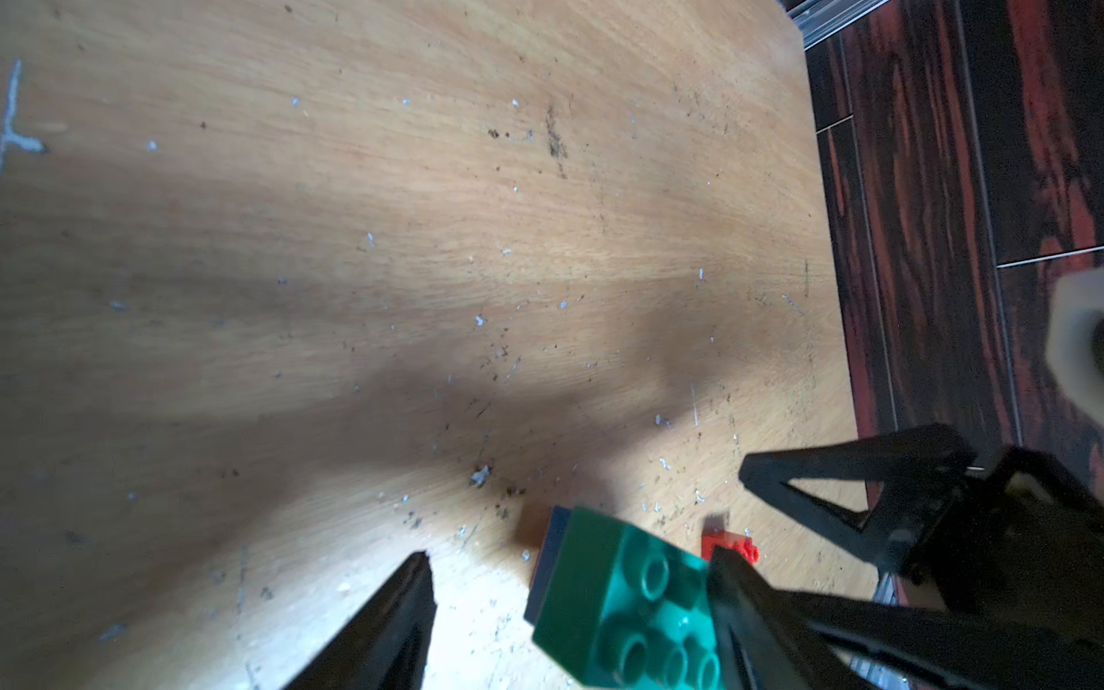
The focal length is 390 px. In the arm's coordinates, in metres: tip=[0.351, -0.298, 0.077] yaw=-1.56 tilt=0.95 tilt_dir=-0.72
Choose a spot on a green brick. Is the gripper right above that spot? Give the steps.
Green brick: at (623, 624)
Going straight down, the gripper lands at: (565, 568)
Offset right in the image ~ 0.013 m
Offset up in the image ~ -0.014 m
Image right, in the arm's axes = (cos(yaw), sin(yaw)) = (cos(-1.56), sin(-1.56)) = (0.011, -1.000)
Image up, in the arm's axes = (-sin(yaw), cos(yaw)) = (1.000, 0.011)
Move = offset right * image right + offset up * image up = 0.013 * (0.011, -1.000) + (-0.014) * (1.000, 0.011) = (-0.014, -0.013) m
Target = tip + move = (0.351, -0.298) + (-0.014, -0.013) = (0.337, -0.311) m
Length of the move = sqrt((-0.014)**2 + (-0.013)**2) = 0.019 m
Lined up (within 0.02 m)? 0.019 < 0.02, so yes
